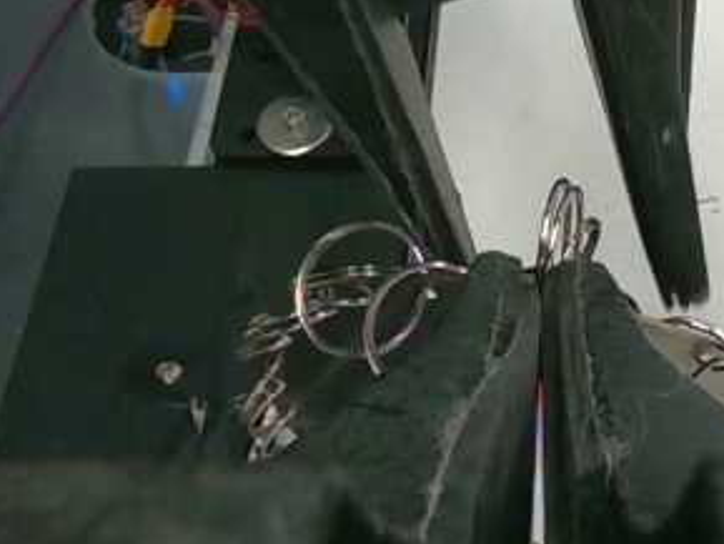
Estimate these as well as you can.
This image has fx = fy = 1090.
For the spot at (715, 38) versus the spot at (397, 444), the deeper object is the spot at (715, 38).
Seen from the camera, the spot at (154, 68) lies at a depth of 474 mm.
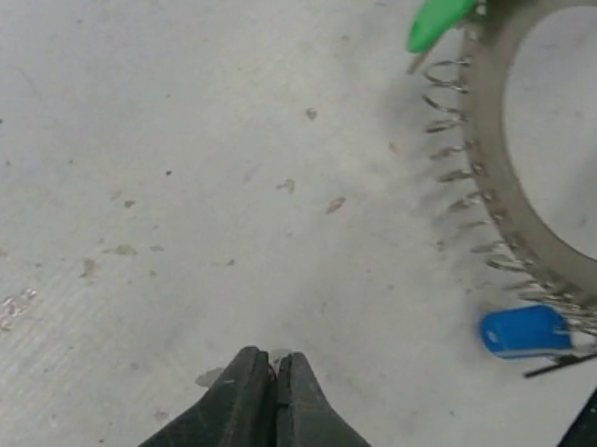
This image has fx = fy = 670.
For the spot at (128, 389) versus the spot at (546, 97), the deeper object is the spot at (546, 97).
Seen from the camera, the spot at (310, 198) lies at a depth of 309 mm.
